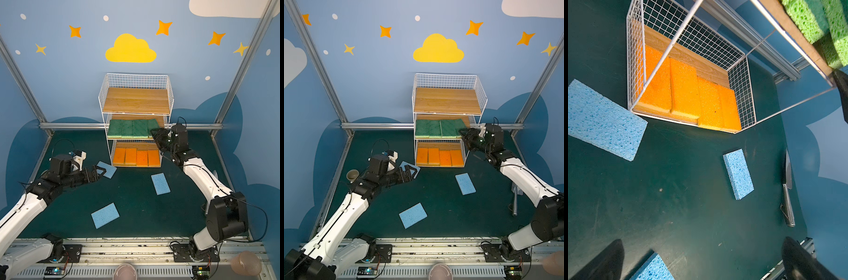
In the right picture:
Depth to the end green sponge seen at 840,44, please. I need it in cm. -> 18.6 cm.
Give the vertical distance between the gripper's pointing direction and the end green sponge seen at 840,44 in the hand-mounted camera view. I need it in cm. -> Up: 10.9 cm.
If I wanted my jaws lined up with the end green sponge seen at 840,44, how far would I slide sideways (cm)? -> Right: 16.2 cm.
